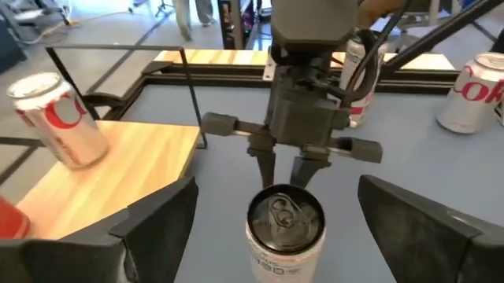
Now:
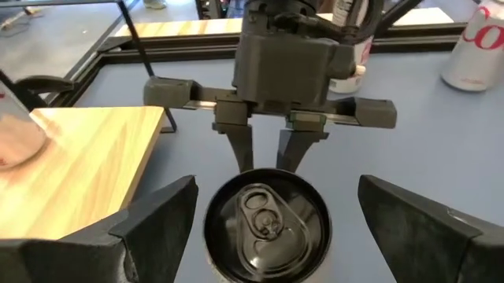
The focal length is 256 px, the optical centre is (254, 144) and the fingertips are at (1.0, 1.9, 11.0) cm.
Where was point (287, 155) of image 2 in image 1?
[299, 175]
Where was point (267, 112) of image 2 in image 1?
[287, 143]
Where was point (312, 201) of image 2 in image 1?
[315, 210]
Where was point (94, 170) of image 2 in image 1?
[144, 174]
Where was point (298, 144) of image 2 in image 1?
[308, 169]
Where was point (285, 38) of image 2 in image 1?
[304, 103]
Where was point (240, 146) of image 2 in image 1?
[265, 166]
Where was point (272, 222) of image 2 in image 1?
[289, 217]
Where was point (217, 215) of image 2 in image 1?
[254, 210]
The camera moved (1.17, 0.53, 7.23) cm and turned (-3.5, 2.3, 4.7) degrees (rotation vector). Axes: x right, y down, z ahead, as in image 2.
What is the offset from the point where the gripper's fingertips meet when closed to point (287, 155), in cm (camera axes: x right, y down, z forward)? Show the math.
In image 1: (299, 175)
Lens distortion: small
Without the rotation = (299, 175) rotated by (3.5, -2.3, -4.7) degrees = (290, 156)
Parallax in x = 290 - 287 = 3 px, too small to triangulate
Depth ≈ 20.1 cm
Right of the camera = (x - centre x) × depth / focal length = (287 - 254) × 20.1 / 256 = 2.6 cm
Down from the camera = (y - centre y) × depth / focal length = (155 - 144) × 20.1 / 256 = 0.9 cm
Offset = (right, down, depth) - fingertips = (2.6, 0.9, 20.1) - (1.0, 1.9, 11.0) = (1.6, -1.0, 9.1) cm
Between the fingers? no
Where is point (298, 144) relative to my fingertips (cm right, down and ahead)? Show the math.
In image 1: (308, 169)
Lens distortion: small
Without the rotation = (308, 169) rotated by (3.5, -2.3, -4.7) degrees = (298, 149)
Parallax in y = 149 - 144 = 5 px, too small to triangulate
Depth ≈ 19.3 cm
Right of the camera = (x - centre x) × depth / focal length = (298 - 254) × 19.3 / 256 = 3.3 cm
Down from the camera = (y - centre y) × depth / focal length = (144 - 144) × 19.3 / 256 = 0.0 cm
Offset = (right, down, depth) - fingertips = (3.3, 0.0, 19.3) - (1.0, 1.9, 11.0) = (2.3, -1.9, 8.3) cm
Between the fingers? no
